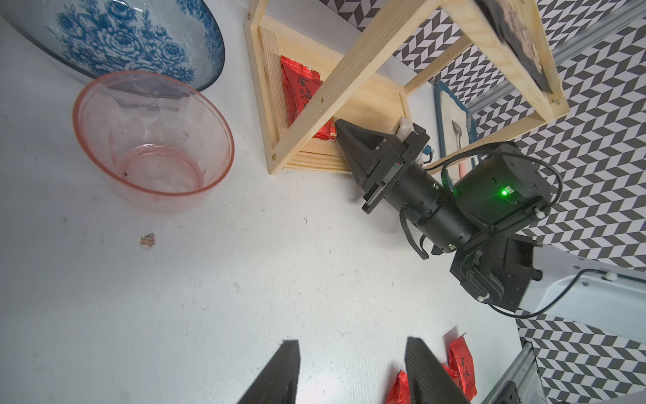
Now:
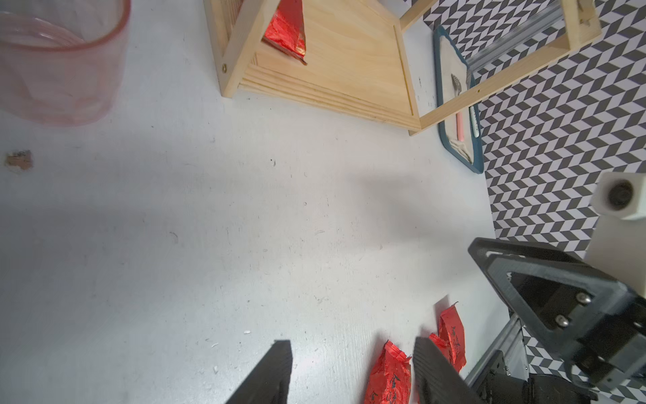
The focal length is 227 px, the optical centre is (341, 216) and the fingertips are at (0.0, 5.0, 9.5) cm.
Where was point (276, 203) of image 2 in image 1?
[307, 253]
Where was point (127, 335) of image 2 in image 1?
[206, 365]
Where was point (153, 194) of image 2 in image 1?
[224, 255]
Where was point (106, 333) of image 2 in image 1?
[194, 363]
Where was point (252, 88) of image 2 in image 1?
[292, 168]
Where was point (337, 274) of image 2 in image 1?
[356, 311]
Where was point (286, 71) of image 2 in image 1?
[317, 150]
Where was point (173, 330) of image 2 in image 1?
[236, 360]
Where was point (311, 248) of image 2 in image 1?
[335, 289]
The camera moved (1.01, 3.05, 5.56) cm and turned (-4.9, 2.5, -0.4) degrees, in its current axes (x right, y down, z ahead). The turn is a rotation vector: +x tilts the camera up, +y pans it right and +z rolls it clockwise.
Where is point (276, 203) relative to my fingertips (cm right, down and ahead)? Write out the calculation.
Match in image 1: (307, 253)
Lens distortion: small, but non-square pixels can throw off triangulation
Depth ≈ 21.9 cm
Right of the camera = (x - centre x) · depth / focal length = (276 - 341) · 21.9 / 227 = -6.3 cm
Down from the camera = (y - centre y) · depth / focal length = (203 - 216) · 21.9 / 227 = -1.3 cm
From the fingertips = (right, down, depth) - fingertips = (-6.3, -1.3, 21.9) - (0.0, 5.0, 9.5) = (-6.3, -6.3, 12.4) cm
Between the fingers? no
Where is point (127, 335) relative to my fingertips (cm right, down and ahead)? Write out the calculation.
Match in image 1: (206, 365)
Lens distortion: small
Corrected for the turn = (206, 365) rotated by (4.9, -2.5, 0.4) degrees = (199, 341)
Parallax in x = 199 - 127 = 72 px
Pixels from centre = 199 - 341 = -142 px
Depth = (focal length · move right - pixels from centre · move ahead) / parallax = (227 · 1.01 - (-142) · 5.56) / 72 = (229.27 - (-789.52)) / 72 = 1018.79 / 72 = 14.1 cm
Right of the camera ≈ -13.5 cm
Down from the camera ≈ 7.0 cm
From the fingertips = (right, down, depth) - fingertips = (-13.5, 7.0, 14.1) - (0.0, 5.0, 9.5) = (-13.5, 2.0, 4.6) cm
Between the fingers? no
